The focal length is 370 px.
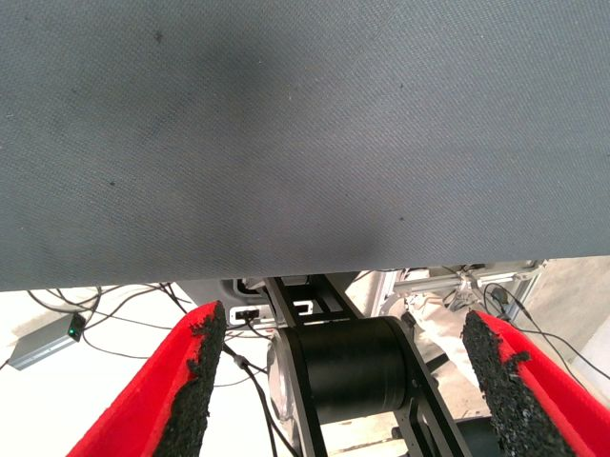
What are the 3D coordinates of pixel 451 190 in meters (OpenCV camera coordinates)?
(0.056, -0.017, 0.149)

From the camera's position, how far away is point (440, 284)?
1.260 metres

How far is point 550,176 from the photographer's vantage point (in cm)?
15.8

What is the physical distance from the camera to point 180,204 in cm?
12.3

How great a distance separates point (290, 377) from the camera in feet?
1.331

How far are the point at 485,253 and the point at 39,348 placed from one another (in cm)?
132.3

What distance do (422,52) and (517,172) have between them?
0.230 ft

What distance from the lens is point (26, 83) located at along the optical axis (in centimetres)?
9.5

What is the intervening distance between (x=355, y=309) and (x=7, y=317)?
43.42 inches

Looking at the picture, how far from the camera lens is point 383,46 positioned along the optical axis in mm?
112

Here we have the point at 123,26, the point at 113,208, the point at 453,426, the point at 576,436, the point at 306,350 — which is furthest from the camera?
the point at 306,350

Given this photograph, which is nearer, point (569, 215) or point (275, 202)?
point (275, 202)

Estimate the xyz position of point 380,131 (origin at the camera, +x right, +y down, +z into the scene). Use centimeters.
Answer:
(2.4, -3.5, 12.7)

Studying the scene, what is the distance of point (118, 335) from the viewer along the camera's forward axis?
1229mm

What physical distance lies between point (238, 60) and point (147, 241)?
67 millimetres

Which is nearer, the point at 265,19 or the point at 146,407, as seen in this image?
the point at 146,407

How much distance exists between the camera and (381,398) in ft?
1.440

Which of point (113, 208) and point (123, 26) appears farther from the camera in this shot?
point (113, 208)

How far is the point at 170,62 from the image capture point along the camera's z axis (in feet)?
0.328

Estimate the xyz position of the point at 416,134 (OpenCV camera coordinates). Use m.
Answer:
(0.037, -0.035, 0.131)

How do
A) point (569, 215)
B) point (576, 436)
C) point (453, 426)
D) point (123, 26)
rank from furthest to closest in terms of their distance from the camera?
1. point (453, 426)
2. point (569, 215)
3. point (123, 26)
4. point (576, 436)

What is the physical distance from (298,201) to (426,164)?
1.98 inches
